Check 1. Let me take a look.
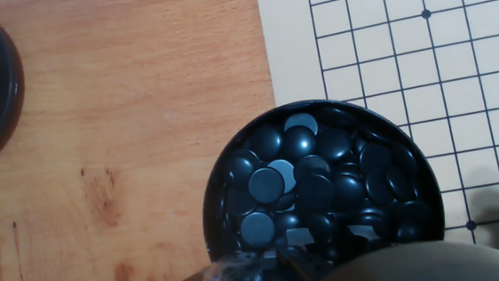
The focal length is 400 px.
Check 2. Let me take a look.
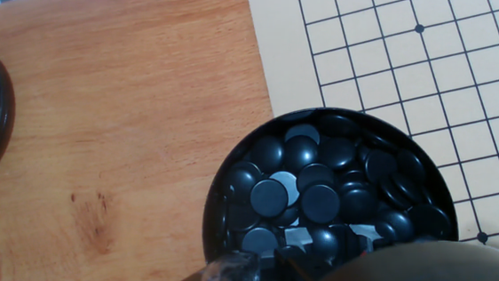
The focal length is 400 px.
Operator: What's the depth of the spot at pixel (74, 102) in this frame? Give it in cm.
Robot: 29.4
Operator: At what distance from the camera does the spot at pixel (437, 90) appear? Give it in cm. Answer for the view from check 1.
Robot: 25.5
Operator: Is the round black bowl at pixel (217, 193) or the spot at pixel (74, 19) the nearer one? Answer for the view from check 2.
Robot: round black bowl at pixel (217, 193)
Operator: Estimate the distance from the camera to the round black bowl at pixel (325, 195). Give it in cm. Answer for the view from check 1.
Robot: 22.5
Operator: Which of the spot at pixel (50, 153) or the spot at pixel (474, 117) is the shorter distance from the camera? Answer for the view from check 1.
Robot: spot at pixel (474, 117)
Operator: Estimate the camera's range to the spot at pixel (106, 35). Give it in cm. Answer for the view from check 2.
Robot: 30.0
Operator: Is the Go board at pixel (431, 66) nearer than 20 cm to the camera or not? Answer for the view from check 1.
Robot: No.
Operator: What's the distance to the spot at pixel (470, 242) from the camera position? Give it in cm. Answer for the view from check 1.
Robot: 24.5
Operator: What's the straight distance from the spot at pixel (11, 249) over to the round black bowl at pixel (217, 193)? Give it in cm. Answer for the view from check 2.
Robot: 16.4
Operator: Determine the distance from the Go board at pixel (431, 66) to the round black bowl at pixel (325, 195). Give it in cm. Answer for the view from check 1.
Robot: 11.2
